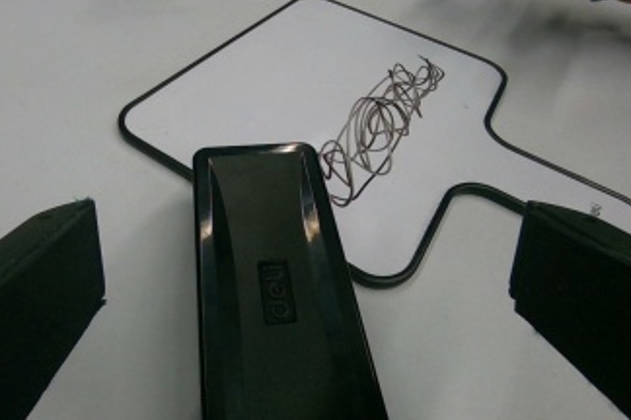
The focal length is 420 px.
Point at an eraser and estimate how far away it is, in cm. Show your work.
Location: (275, 282)
Edges: (200, 286), (349, 281)
Apparent size = √((349 − 200)² + (286 − 281)²) = 149 px
Physical size ≈ 4.8 cm
Depth = focal length × physical size / apparent size = 420 × 4.8 / 149 = 13.5 cm
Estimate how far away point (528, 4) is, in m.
0.37
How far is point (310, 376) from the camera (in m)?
0.12
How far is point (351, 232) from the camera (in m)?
0.19
